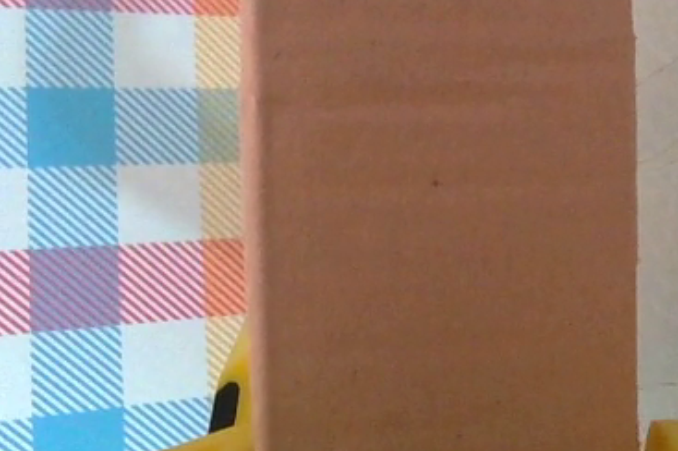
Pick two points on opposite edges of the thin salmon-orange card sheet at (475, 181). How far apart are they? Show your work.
True size ≈ 4.3 cm
Edge pixels: (244, 183), (634, 181)
Size in the image = √((634 − 244)² + (183 − 181)²) = 390 px
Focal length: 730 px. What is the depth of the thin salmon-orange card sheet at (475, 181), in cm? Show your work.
Distance = focal length × true size / size in the image = 730 × 4.3 / 390 = 8.0 cm
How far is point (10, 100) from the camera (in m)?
0.767
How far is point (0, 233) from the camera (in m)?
0.751
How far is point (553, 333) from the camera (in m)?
0.082
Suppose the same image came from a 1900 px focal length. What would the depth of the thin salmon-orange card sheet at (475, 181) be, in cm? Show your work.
Distance = focal length × true size / size in the image = 1900 × 4.3 / 390 = 20.9 cm
